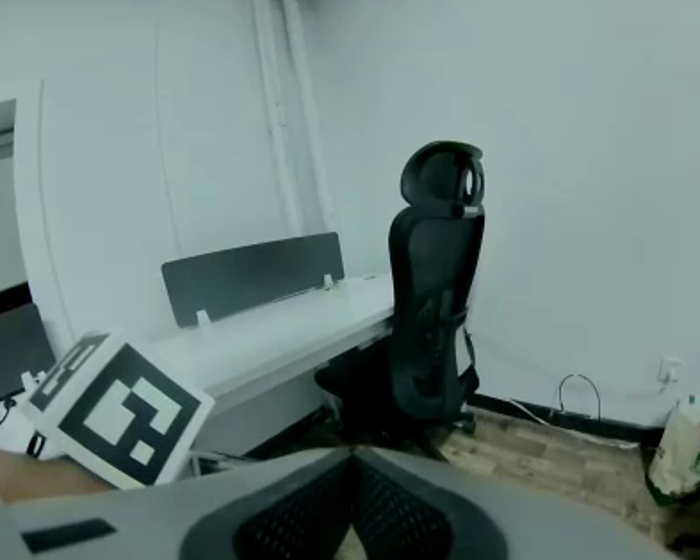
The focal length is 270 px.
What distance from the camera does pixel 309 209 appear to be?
1386 millimetres

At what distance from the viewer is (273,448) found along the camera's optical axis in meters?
1.192

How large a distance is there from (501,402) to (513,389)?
0.342 ft

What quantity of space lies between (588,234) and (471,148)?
0.605m

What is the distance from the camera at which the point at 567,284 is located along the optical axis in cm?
89.6

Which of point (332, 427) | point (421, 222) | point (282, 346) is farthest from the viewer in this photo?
point (332, 427)

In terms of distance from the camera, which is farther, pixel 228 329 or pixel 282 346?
pixel 228 329

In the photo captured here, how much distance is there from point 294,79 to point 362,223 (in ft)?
2.991

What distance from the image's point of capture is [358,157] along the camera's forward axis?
1364mm

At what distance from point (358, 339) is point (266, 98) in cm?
126.8

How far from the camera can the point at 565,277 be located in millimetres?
898

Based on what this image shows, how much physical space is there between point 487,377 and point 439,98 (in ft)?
4.307

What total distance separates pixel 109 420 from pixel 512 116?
130.8 cm

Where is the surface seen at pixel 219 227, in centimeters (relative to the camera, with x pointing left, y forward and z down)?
(54.8, 109.5, -23.2)

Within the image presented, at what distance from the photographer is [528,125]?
87.5 centimetres

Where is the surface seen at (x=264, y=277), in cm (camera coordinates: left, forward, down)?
(35.0, 109.0, -1.5)

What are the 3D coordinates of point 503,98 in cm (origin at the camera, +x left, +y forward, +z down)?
(-59.2, 90.6, -73.3)

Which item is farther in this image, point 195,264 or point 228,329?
point 195,264

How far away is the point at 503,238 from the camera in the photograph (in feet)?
3.437

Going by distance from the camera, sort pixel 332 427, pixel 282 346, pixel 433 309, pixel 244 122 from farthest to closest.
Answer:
1. pixel 332 427
2. pixel 244 122
3. pixel 433 309
4. pixel 282 346

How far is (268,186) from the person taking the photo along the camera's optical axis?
1259mm

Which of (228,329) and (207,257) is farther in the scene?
(207,257)

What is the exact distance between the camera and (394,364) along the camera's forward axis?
2.444ft
